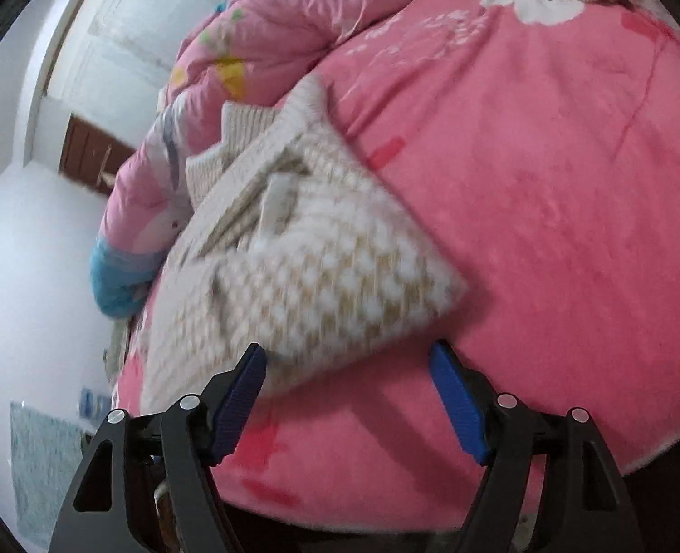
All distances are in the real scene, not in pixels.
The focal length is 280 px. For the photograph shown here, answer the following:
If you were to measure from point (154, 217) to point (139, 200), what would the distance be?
0.072 meters

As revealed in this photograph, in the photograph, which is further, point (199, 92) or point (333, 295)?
point (199, 92)

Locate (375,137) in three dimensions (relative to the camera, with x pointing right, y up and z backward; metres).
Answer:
(0.028, 0.109, -0.199)

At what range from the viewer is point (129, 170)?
0.566 m

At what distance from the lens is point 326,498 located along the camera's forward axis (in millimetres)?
115

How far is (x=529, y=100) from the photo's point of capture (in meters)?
0.110

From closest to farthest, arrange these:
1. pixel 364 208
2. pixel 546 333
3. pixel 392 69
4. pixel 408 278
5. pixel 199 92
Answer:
1. pixel 546 333
2. pixel 408 278
3. pixel 364 208
4. pixel 392 69
5. pixel 199 92

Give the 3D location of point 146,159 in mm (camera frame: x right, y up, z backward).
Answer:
(-508, 306, -557)

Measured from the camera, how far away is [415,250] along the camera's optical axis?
0.106 metres

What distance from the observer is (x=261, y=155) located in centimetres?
27.0

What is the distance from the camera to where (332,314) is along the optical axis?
117 millimetres

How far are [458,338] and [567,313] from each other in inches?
1.75

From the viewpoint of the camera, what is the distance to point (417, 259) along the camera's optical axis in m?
0.105

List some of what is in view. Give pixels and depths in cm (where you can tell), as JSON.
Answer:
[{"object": "greenish mat", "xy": [39, 466]}, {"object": "brown door", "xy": [90, 153]}, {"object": "bunched pink quilt", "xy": [256, 25]}, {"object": "blanket", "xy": [551, 202], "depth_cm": 8.8}]

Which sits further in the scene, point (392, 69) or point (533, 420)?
point (392, 69)

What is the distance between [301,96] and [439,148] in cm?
18.6

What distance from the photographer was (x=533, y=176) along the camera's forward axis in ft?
0.320

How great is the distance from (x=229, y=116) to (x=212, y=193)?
13.9 centimetres
